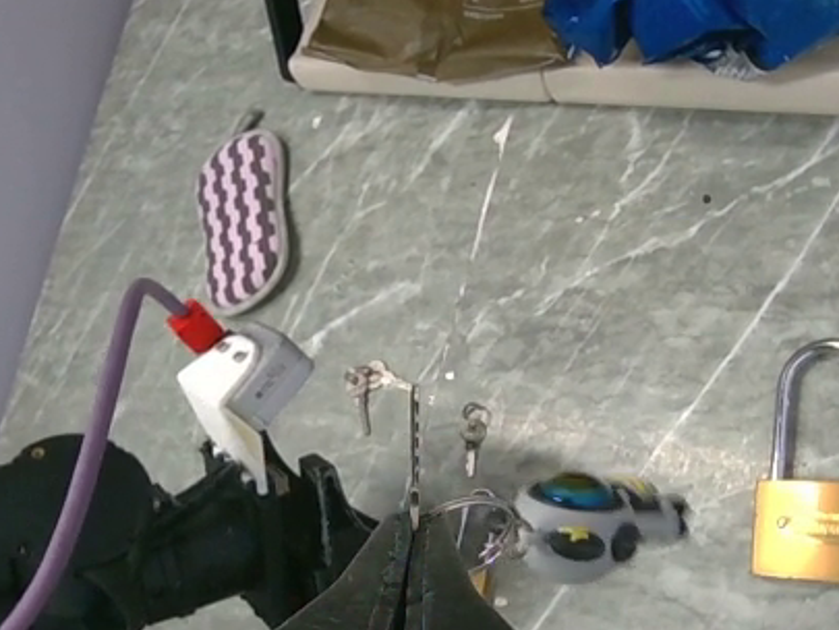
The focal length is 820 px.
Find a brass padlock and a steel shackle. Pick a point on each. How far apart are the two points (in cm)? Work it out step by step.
Brass padlock: pixel (823, 529), depth ≈ 36.2 cm
Steel shackle: pixel (831, 347), depth ≈ 38.7 cm
Gap in the image plane ≈ 8.5 cm
Depth gap = 38.7 - 36.2 = 2.5 cm
Distance = sqrt(gap in the image plane^2 + depth gap^2) = sqrt(8.5^2 + 2.5^2) = 8.9 cm
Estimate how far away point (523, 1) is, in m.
0.489
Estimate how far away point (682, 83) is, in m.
0.438
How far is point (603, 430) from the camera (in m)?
0.447
